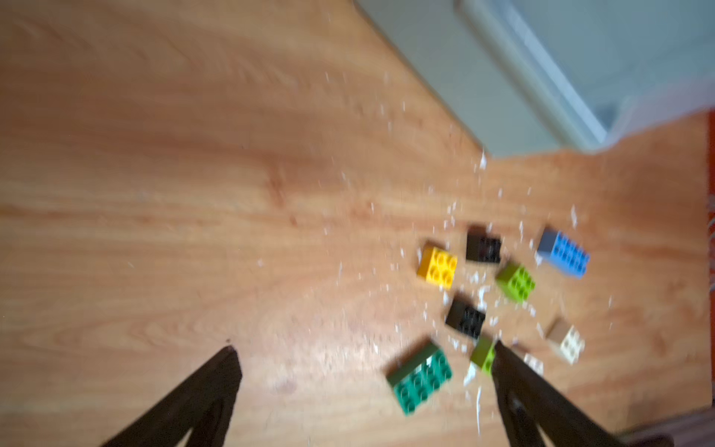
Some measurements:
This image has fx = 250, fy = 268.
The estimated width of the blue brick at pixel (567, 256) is 3.8 centimeters.
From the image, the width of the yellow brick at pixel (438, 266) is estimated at 3.7 centimeters.
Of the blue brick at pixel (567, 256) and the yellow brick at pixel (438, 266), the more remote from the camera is the blue brick.
